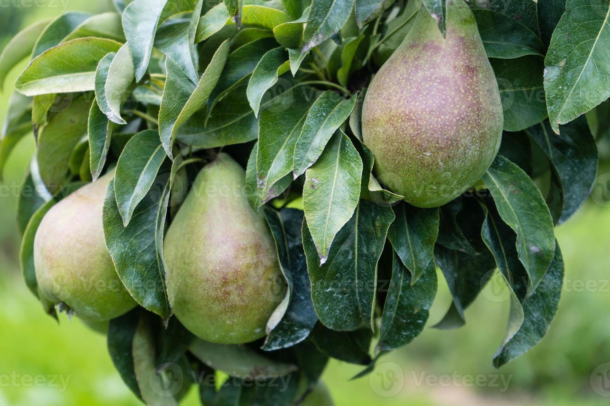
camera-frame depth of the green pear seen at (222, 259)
approx. 46.9 cm

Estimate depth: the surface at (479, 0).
approx. 46.8 cm

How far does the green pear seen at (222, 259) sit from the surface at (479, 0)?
approx. 19.6 cm

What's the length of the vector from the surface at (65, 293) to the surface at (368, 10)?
approx. 22.7 cm

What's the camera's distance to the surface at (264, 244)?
approx. 48.1 cm

